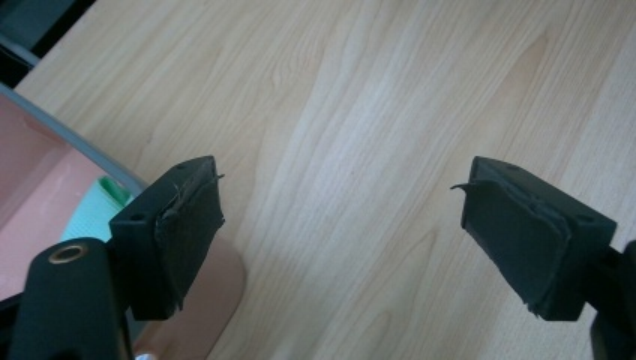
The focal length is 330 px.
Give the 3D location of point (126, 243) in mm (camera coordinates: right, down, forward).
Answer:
(-41, 14, 70)

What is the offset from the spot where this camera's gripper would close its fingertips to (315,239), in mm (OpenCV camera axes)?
(-11, 33, 81)

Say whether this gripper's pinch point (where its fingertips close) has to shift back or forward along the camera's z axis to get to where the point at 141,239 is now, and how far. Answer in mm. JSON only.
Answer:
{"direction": "back", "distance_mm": 42}

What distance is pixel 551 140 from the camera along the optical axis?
174mm

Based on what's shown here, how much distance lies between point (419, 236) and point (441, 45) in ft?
0.44

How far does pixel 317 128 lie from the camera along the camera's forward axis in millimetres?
224

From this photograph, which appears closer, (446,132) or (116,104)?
(446,132)

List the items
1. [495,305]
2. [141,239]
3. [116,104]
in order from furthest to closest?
[116,104] → [495,305] → [141,239]

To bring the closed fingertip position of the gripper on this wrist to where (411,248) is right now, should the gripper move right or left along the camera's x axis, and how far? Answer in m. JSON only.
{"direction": "right", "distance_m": 0.040}

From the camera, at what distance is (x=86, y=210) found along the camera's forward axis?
209mm

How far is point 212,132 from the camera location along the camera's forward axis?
25.2 centimetres

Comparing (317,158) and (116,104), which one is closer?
(317,158)

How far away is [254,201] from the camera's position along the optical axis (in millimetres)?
215

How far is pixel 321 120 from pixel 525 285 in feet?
0.56

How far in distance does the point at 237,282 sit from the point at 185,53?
0.751ft

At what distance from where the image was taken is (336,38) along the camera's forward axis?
0.25 meters

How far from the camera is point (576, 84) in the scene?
0.18 metres

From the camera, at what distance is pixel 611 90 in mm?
176

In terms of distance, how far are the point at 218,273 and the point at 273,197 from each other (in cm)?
6.0

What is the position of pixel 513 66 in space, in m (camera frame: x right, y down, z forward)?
(0.120, -0.070, 0.199)

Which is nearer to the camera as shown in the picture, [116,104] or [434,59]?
[434,59]

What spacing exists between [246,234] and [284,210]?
29mm

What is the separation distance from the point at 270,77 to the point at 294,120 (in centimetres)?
5.1

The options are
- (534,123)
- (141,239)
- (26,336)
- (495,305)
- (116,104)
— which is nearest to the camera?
(26,336)

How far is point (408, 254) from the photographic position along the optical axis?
0.569 feet

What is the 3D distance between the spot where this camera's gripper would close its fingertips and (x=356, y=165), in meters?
0.09

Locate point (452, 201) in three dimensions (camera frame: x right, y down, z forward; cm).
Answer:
(7.3, 1.2, 17.8)
